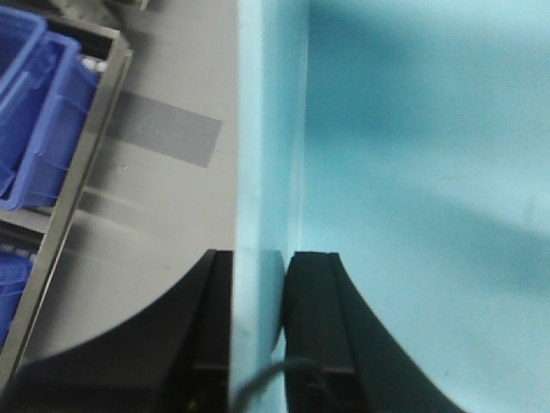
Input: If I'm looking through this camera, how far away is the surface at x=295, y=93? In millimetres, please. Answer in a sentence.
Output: From the viewpoint of this photo, the surface at x=295, y=93 is 161 millimetres away.
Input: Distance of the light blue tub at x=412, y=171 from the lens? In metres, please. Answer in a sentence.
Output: The light blue tub at x=412, y=171 has a depth from the camera of 0.199 metres.
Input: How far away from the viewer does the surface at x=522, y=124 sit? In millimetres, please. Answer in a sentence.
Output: The camera is separated from the surface at x=522, y=124 by 194 millimetres.
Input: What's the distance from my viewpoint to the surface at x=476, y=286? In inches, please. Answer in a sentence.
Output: Relative to the camera, the surface at x=476, y=286 sits at a depth of 7.8 inches.
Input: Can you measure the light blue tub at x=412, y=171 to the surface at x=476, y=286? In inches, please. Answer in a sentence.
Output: The light blue tub at x=412, y=171 and the surface at x=476, y=286 are 2.4 inches apart.
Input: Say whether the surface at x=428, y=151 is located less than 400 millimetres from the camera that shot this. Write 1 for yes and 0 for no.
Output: 1
